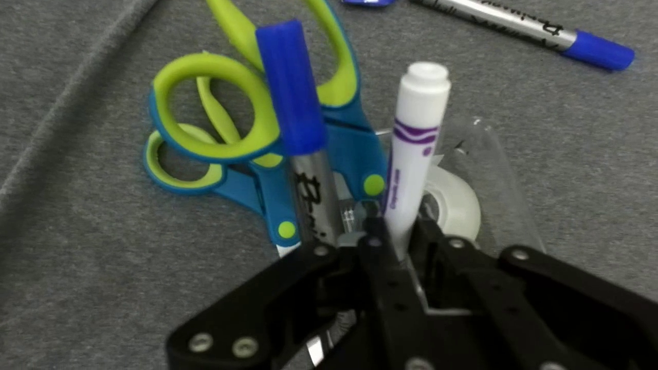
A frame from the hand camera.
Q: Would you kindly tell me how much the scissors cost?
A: I can't tell the price of the scissors from a photo.
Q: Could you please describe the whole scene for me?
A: A black gripper reaches in from the bottom over a grey fabric surface. Around its jaws are scissors with blue and green handles, a marker with a blue cap, a white marker with purple markings, and a clear plastic item with a white ring-shaped object. Another blue-capped marker lies near the top right.
Q: Please report the distance between the lens and the scissors @ column 357, row 154. Give it in mm.
A: 168 mm
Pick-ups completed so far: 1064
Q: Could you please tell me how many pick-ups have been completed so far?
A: 1064 pick-ups
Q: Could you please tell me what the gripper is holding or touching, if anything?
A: Unclear, but markers are at its jaws
